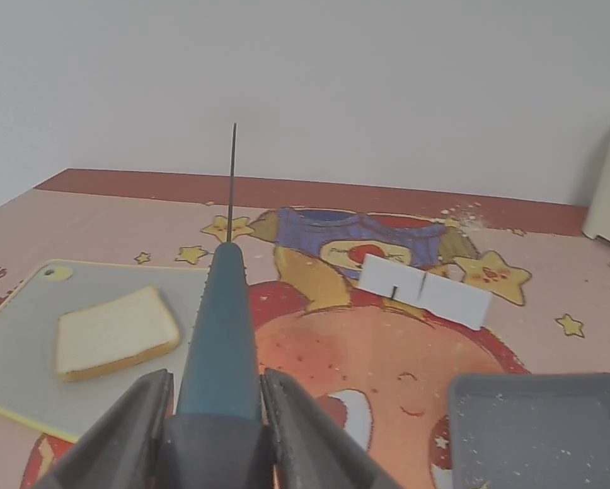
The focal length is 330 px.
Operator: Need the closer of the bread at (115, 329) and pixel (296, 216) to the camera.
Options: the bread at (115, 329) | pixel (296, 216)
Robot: the bread at (115, 329)
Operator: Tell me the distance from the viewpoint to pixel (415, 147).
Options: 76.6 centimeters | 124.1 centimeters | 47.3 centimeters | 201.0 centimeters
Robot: 47.3 centimeters
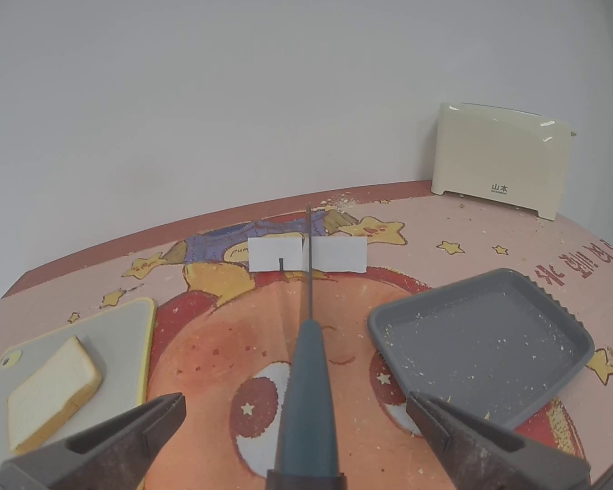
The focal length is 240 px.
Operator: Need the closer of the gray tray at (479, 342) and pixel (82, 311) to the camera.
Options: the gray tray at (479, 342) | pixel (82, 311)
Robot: the gray tray at (479, 342)
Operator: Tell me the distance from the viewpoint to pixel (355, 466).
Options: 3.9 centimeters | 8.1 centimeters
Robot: 8.1 centimeters
